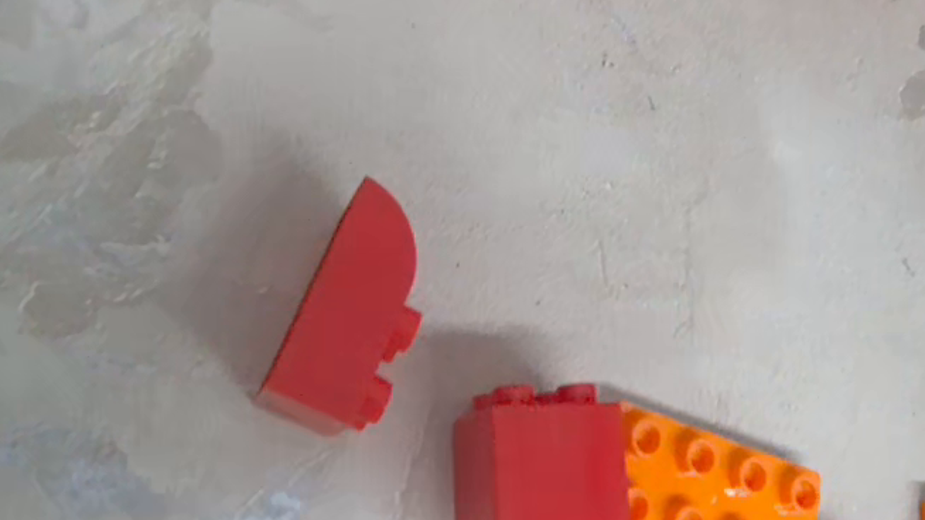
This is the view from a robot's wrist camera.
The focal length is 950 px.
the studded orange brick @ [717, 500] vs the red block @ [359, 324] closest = red block
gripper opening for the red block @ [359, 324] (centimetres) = 2.5
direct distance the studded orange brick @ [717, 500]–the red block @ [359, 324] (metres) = 0.106
